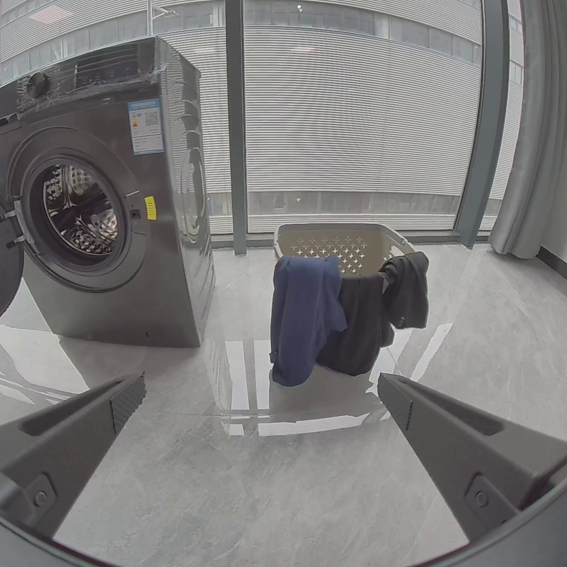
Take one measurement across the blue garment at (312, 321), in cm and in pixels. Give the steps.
Real size: about 18.9 cm
Edge pixels: (271, 320), (346, 322)
Apparent size = sqrt((346 - 271)^2 + (322 - 320)^2) = 75 px
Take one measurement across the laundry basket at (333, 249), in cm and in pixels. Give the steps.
Real size: about 41.5 cm
Edge pixels: (274, 249), (413, 249)
Apparent size = 413 - 274 = 139 px
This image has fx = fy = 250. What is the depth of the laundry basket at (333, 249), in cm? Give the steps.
Distance from the camera = focal length * real size / apparent size = 250 * 41.5 / 139 = 74.6 cm
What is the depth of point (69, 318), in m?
0.721
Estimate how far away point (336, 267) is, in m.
0.551
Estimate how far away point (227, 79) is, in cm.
94.4
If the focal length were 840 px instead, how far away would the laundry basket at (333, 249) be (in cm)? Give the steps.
Distance from the camera = focal length * real size / apparent size = 840 * 41.5 / 139 = 250.8 cm
